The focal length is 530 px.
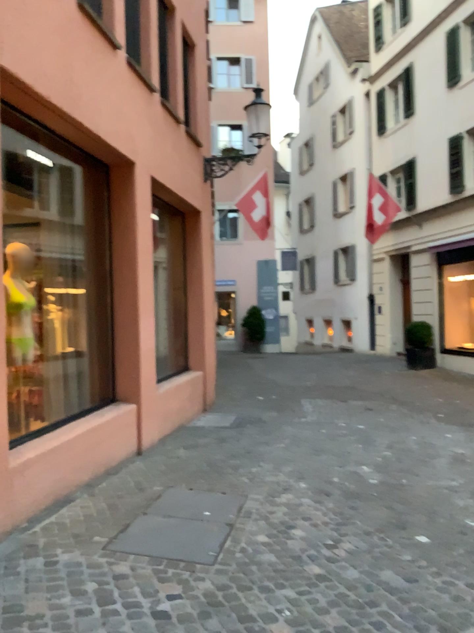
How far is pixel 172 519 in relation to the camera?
3.75m

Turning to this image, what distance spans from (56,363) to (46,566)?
2136 millimetres

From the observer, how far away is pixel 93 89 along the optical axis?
4859 millimetres

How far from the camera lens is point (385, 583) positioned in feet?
9.88

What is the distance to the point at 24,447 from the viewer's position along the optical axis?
3514 mm

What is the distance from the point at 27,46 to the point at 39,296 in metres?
1.95

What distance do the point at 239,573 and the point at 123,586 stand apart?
0.65 metres

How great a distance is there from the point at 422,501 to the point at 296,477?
42.1 inches

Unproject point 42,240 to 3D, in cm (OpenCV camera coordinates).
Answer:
(-170, -61, 465)

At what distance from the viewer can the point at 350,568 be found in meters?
3.16

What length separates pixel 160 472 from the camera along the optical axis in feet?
15.3

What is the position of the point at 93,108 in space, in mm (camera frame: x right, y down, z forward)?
(-1288, -1817, 4801)

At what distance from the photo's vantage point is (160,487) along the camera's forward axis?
4.34 metres

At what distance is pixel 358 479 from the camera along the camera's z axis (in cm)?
477

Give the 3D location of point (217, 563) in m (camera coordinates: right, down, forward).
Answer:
(-0.11, 1.49, 3.11)

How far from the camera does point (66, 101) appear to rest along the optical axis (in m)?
4.28
